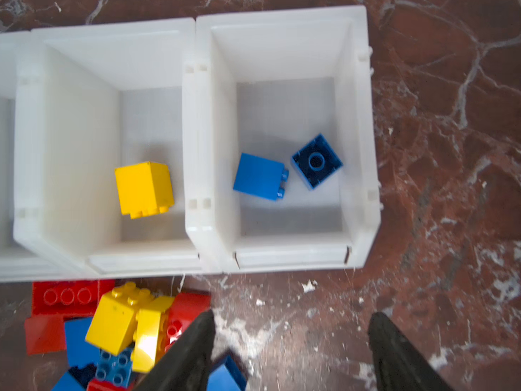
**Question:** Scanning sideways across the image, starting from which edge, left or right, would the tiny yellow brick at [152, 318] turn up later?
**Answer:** Right.

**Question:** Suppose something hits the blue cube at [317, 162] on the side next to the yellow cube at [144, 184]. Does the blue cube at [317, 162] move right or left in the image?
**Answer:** Right.

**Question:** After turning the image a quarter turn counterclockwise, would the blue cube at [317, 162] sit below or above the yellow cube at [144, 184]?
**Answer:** Above.

